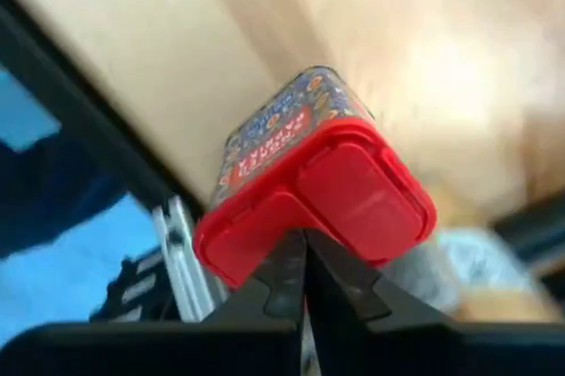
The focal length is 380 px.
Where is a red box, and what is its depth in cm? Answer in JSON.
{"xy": [303, 174], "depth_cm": 9.5}
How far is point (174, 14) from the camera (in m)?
0.157
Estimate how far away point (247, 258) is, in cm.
10.7
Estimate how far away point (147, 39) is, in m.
0.163
